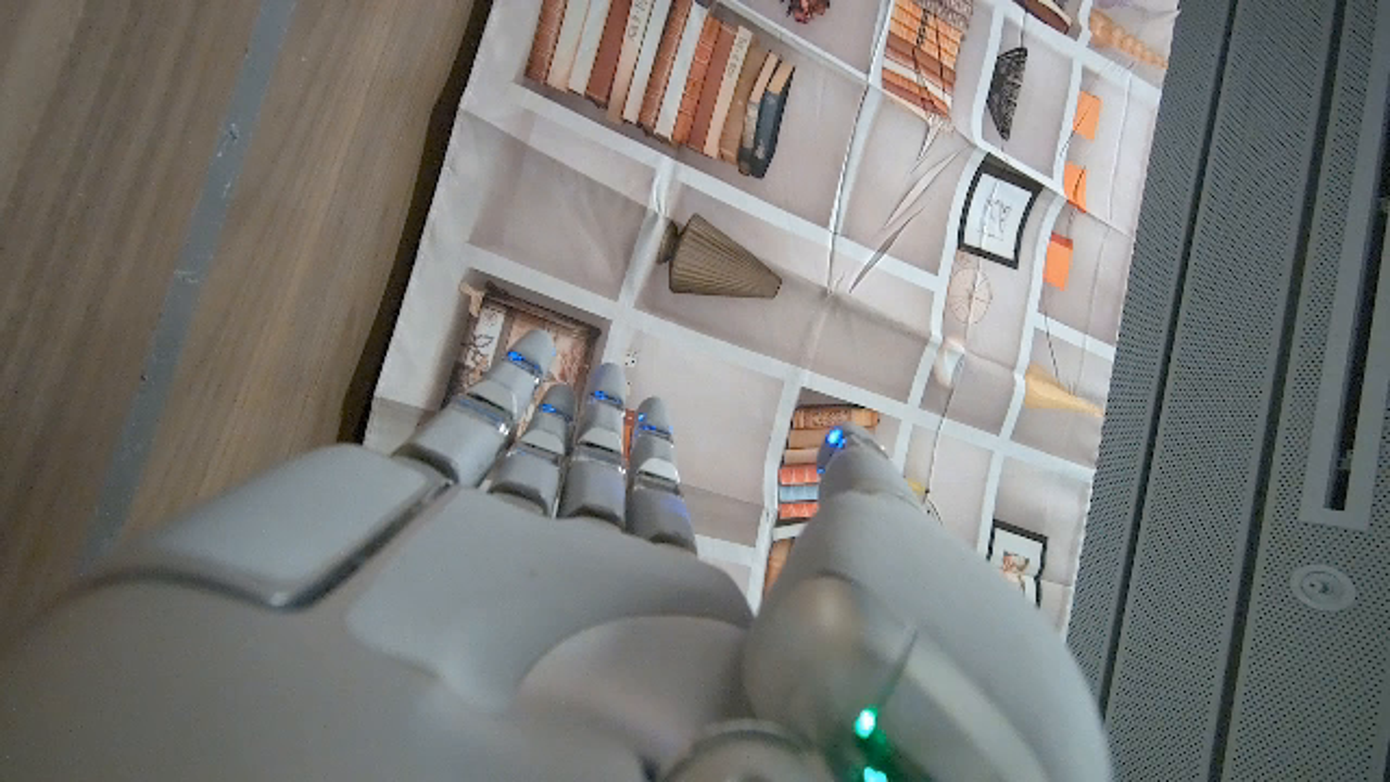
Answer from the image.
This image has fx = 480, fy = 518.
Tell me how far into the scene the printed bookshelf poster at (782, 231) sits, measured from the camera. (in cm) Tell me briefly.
Around 51.3 centimetres.

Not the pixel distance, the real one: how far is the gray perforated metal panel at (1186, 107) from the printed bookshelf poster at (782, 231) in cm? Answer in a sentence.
The distance is about 146.5 centimetres.

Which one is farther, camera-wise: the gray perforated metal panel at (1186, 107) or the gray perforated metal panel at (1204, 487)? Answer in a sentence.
The more distant is the gray perforated metal panel at (1186, 107).

